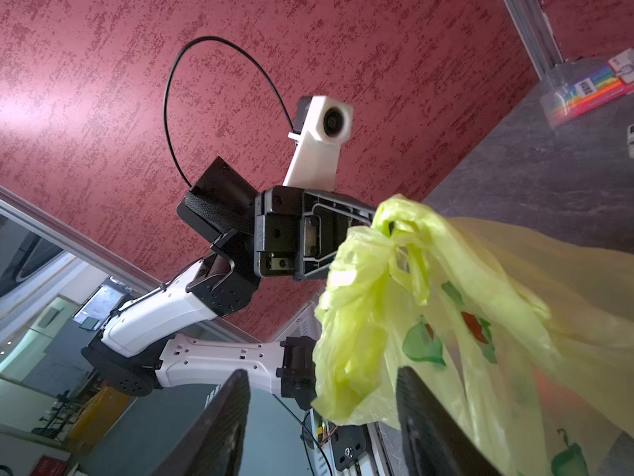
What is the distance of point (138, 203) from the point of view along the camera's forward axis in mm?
617

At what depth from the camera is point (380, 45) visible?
0.556 meters

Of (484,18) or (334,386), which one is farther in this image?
(484,18)

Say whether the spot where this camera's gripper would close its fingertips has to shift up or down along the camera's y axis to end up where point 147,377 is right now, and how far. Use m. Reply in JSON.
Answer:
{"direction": "down", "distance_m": 0.141}

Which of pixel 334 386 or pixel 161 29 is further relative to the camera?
pixel 161 29

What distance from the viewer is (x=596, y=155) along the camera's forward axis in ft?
1.321

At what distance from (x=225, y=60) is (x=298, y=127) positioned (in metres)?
0.419

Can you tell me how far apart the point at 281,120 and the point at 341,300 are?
548mm

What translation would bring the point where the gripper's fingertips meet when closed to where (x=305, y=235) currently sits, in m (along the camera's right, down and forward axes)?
(-0.010, -0.051, 0.109)

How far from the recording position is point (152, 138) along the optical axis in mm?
566

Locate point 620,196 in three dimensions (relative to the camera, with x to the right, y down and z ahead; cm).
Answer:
(40.2, -5.0, 35.0)

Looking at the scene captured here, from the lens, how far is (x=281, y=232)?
20.8 cm

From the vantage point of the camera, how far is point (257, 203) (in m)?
0.213

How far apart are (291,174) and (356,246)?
5.05 inches

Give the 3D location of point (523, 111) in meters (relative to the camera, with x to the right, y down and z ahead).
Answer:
(0.448, -0.256, 0.572)

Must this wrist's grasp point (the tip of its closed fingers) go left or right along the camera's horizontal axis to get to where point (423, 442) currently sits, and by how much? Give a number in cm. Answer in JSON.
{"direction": "right", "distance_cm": 2.8}

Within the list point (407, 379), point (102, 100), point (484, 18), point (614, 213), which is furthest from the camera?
point (484, 18)

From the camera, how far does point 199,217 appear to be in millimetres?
272

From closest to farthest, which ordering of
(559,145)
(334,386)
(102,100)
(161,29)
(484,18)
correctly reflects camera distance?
(334,386)
(559,145)
(161,29)
(102,100)
(484,18)

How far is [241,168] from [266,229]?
0.459 metres

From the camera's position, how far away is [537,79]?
63.3cm

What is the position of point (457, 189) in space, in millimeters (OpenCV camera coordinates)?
(313, -101, 593)

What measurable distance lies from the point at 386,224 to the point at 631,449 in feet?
1.081

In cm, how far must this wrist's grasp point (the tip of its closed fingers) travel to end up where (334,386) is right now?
1.8

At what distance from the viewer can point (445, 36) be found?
566mm

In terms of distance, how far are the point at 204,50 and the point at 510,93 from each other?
2.292 ft

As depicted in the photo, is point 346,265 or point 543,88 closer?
point 346,265
